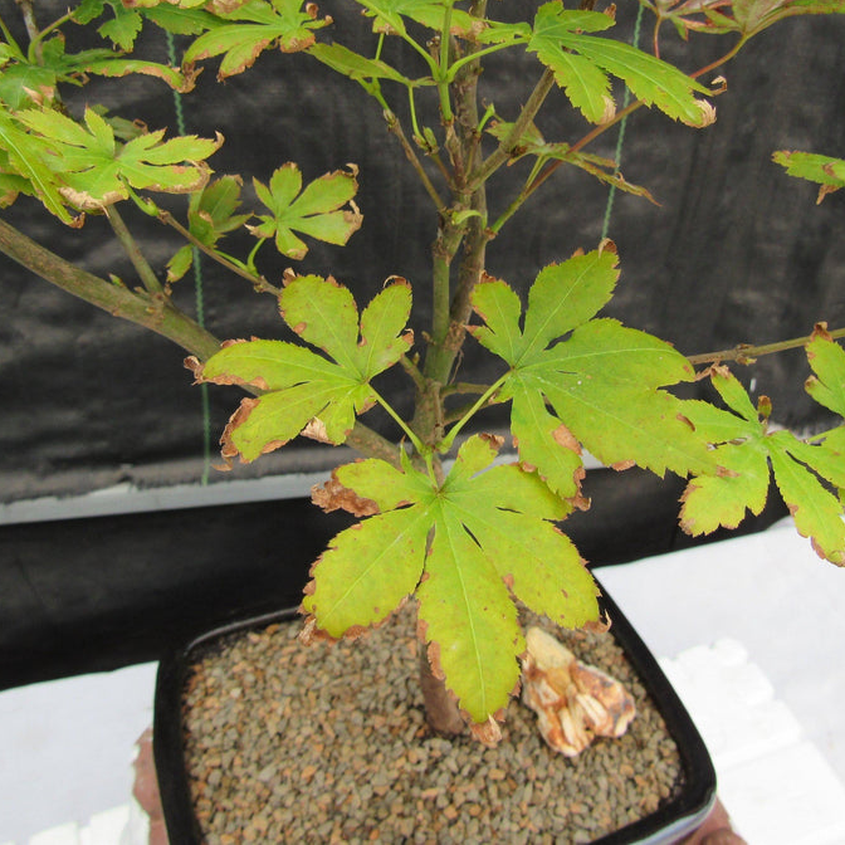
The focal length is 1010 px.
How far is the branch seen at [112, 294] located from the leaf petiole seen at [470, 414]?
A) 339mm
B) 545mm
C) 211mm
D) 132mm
D
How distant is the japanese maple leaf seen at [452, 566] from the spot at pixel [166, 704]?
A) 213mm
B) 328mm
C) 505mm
A
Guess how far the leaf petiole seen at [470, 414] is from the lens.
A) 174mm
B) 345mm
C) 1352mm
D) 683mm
B
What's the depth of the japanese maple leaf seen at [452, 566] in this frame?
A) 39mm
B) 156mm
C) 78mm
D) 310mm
D
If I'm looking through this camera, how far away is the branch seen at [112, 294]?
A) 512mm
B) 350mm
B
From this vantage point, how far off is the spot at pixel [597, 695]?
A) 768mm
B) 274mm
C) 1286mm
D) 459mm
D
